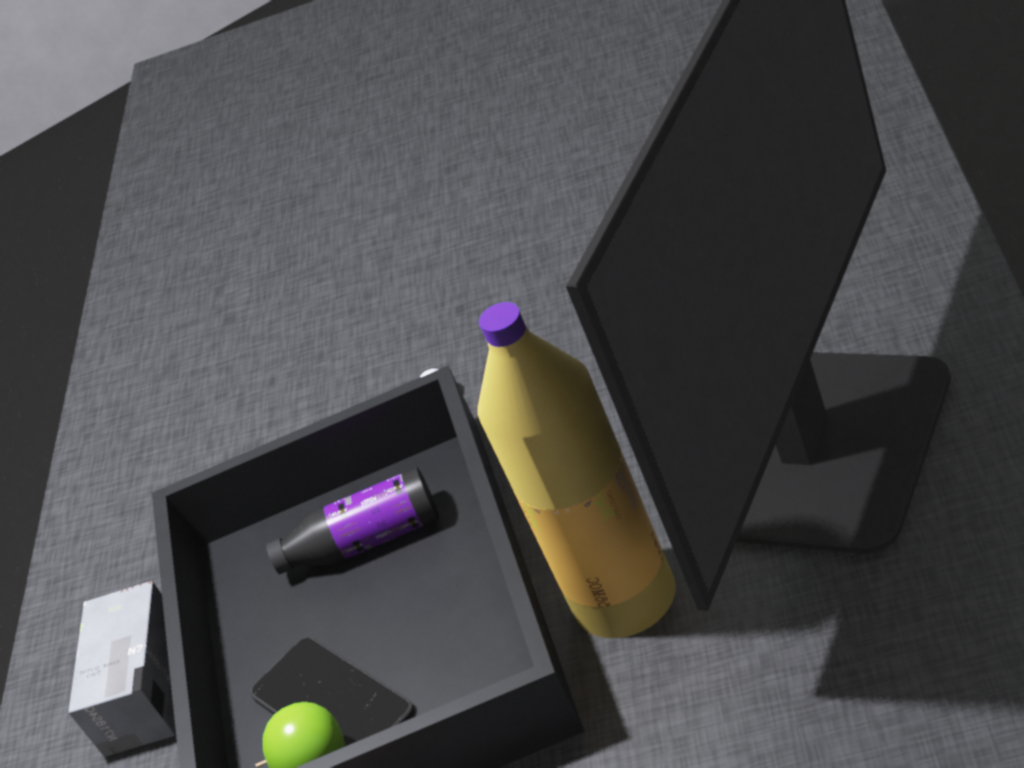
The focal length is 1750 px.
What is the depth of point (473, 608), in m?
1.48
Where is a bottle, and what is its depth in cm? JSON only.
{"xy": [571, 479], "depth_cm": 128.8}
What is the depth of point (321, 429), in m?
1.61
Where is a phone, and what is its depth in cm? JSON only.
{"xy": [332, 690], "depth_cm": 145.0}
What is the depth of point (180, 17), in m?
4.22
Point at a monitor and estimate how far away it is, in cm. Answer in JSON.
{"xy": [753, 301], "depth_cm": 131.0}
